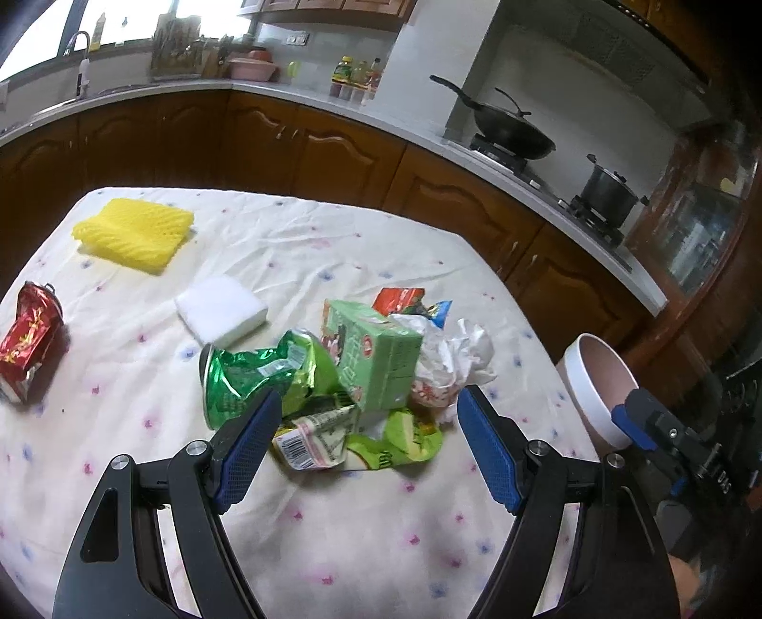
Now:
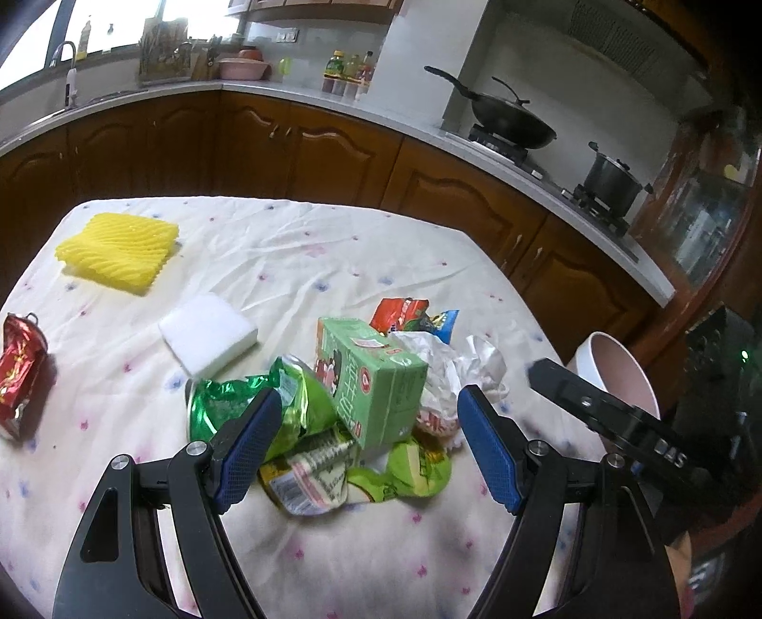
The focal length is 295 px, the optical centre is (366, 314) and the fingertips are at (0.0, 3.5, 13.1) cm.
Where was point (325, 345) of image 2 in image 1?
[330, 323]
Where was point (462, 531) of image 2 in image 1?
[453, 504]
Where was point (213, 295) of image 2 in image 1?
[226, 277]
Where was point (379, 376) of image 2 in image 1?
[380, 341]
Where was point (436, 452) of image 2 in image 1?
[429, 425]
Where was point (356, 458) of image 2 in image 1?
[355, 423]
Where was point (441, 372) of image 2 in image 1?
[434, 350]
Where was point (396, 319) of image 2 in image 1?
[394, 306]
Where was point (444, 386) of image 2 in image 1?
[436, 360]
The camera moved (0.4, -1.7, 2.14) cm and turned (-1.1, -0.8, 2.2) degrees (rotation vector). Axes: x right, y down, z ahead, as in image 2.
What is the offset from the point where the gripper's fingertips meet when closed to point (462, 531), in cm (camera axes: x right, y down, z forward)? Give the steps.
In image 1: (453, 504)
Lens distortion: too large to triangulate
Estimated depth: about 15.1 cm
Right of the camera: about 6.5 cm
Down from the camera: about 14.7 cm
Offset = (right, down, depth) - fingertips = (6.5, 14.7, 15.1) - (0.0, 3.5, 13.1) = (6.5, 11.2, 2.0) cm
Between the fingers? no
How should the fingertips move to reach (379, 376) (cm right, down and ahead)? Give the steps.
In image 1: (380, 341)
Lens distortion: small
Without the rotation = (380, 341) rotated by (1.1, 0.8, -2.2) degrees = (385, 335)
Parallax in y = 335 - 376 = -41 px
Pixels from centre = 335 - 314 = 21 px
Depth = (focal length * move down - pixels from centre * move ahead) / parallax = (295 * (-1.7) - 21 * 2.14) / (-41) = (-501.5 - 44.94) / (-41) = -546.44 / (-41) = 13.3 cm
Right of the camera = (x - centre x) * depth / focal length = (379 - 366) * 13.3 / 295 = 0.6 cm
Down from the camera = (y - centre y) * depth / focal length = (376 - 314) * 13.3 / 295 = 2.8 cm
Offset = (right, down, depth) - fingertips = (0.6, 2.8, 13.3) - (0.0, 3.5, 13.1) = (0.6, -0.7, 0.2) cm
Between the fingers? yes
